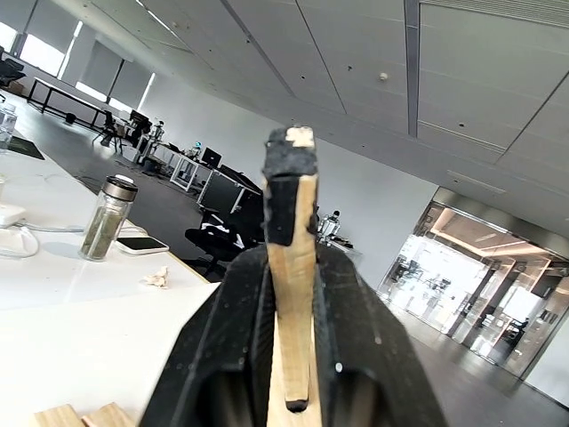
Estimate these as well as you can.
So which is further, the point at <140, 235> or the point at <274, 302>?
the point at <140, 235>
Between the point at <132, 314> and the short wooden bar at pixel <292, 266>, what's the distance in m?
0.544 meters
Order the point at <39, 262> and the short wooden bar at pixel <292, 266> by distance to the camera: which is closest?
the short wooden bar at pixel <292, 266>
Given the point at <230, 297> and the point at <280, 326>, return the one farther from the camera.
the point at <280, 326>
closer one? the point at <268, 191> / the point at <132, 314>
the point at <268, 191>
Taking depth into account, what's the distance between the point at <274, 302> and the point at <230, 297> in m?
0.015 meters
